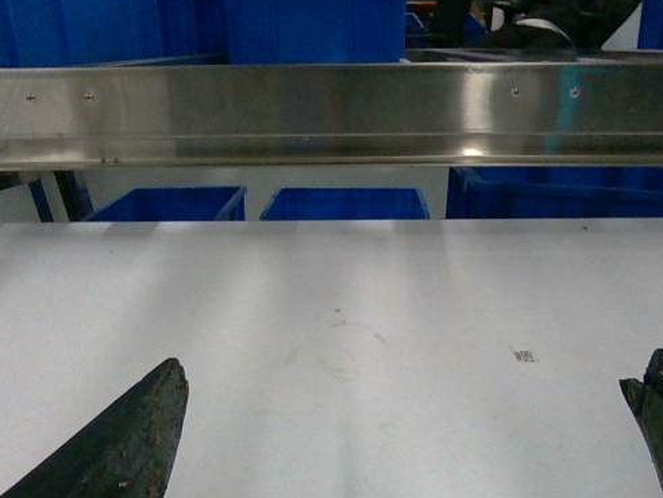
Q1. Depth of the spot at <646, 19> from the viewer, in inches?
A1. Estimated at 47.9 in.

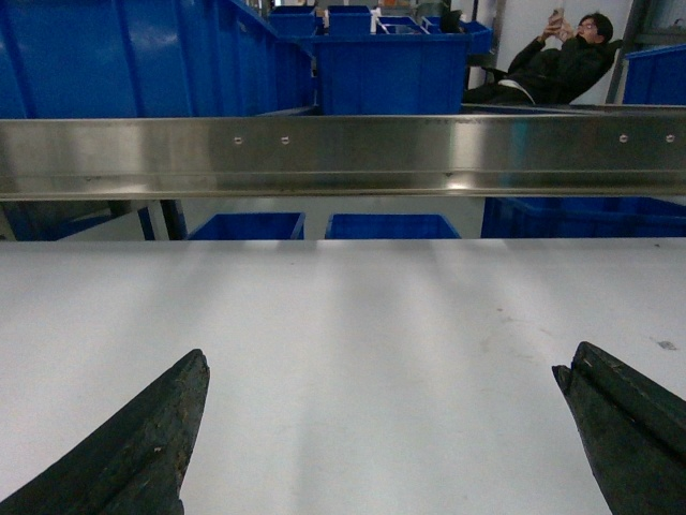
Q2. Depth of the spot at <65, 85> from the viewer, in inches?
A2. Estimated at 19.8 in.

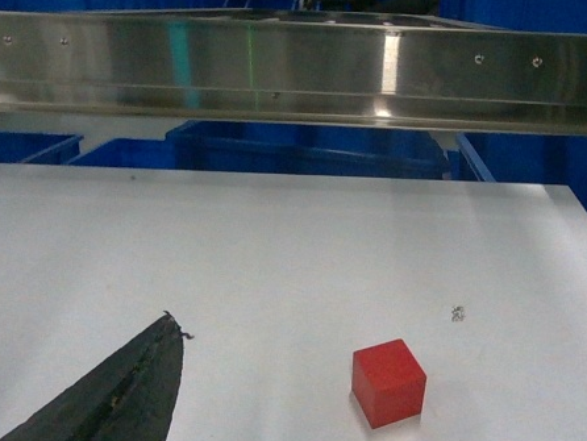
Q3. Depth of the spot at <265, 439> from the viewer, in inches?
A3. Estimated at 12.6 in.

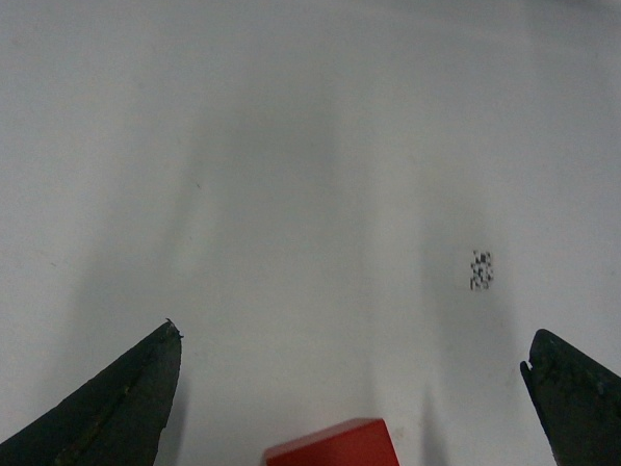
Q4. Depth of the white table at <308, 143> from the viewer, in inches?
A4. Estimated at 7.7 in.

